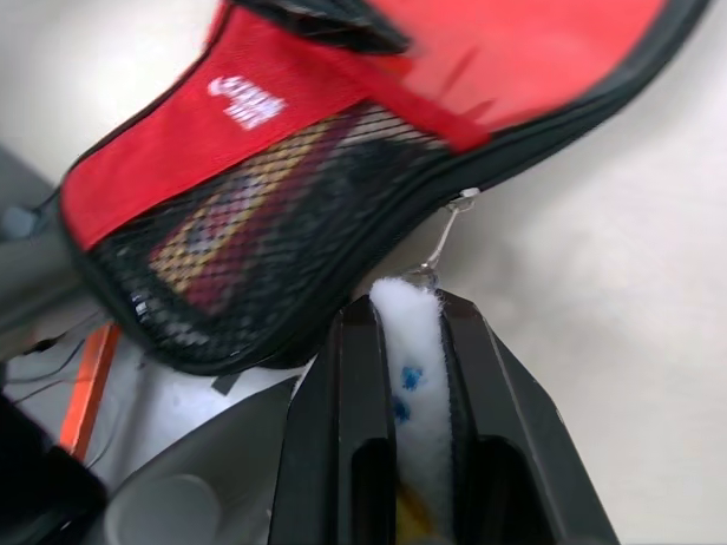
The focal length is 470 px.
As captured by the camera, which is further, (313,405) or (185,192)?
(185,192)

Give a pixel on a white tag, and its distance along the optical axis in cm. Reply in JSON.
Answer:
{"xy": [411, 340], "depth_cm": 7.4}

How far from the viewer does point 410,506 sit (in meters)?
0.066

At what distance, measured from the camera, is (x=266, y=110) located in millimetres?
161

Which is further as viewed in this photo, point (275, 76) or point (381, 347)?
point (275, 76)

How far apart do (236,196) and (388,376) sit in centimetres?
10.9

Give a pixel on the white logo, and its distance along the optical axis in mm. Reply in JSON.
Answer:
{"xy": [246, 102], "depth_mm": 165}

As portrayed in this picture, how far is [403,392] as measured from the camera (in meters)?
0.072

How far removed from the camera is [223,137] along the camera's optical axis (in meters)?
0.165

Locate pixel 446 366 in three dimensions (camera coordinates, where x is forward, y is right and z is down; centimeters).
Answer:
(7.1, 1.3, 1.4)

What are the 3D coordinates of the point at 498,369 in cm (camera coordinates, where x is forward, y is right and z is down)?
(6.9, 2.0, 1.4)

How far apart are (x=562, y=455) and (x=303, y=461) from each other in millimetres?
33

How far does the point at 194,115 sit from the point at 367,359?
141 mm

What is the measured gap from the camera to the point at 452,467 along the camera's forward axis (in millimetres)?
65

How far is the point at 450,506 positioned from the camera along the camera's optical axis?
0.065 meters

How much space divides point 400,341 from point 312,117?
0.342ft

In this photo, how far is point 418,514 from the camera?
2.56 inches

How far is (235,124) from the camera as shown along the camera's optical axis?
0.165 m
